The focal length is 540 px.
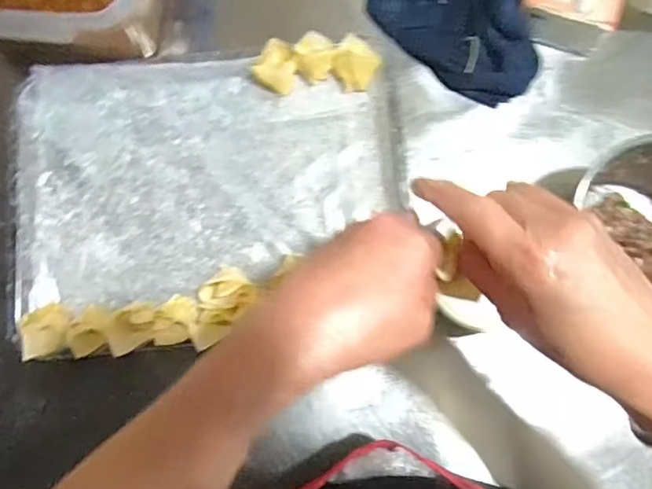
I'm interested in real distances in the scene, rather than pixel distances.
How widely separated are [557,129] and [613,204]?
0.090 m

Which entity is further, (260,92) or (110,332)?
(260,92)

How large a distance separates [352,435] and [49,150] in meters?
0.410

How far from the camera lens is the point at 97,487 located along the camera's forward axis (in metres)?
0.267

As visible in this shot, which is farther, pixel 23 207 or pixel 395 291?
pixel 23 207

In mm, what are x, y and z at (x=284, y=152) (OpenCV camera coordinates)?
(-41, -91, 530)

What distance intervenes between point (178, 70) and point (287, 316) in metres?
0.378

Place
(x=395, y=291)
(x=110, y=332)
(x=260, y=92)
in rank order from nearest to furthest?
(x=395, y=291), (x=110, y=332), (x=260, y=92)

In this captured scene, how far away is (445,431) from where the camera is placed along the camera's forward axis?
0.484m

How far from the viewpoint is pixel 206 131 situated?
0.539m

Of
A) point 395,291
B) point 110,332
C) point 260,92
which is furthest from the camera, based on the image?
point 260,92

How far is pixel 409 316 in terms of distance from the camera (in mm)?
266

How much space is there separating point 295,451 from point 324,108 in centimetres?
33.1

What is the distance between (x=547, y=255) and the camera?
0.243 meters

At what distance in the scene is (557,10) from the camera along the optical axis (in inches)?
19.28

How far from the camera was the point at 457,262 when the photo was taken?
30.6cm

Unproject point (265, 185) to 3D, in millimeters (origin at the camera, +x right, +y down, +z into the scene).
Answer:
(-60, -58, 528)

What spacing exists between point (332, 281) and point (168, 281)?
305 millimetres

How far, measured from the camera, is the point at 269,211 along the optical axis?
1.719ft

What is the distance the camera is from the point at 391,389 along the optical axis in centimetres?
49.6

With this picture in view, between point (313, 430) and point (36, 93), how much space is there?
42.5 cm

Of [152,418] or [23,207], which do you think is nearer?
[152,418]

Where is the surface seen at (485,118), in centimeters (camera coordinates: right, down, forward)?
(15.8, -12.4, 52.8)
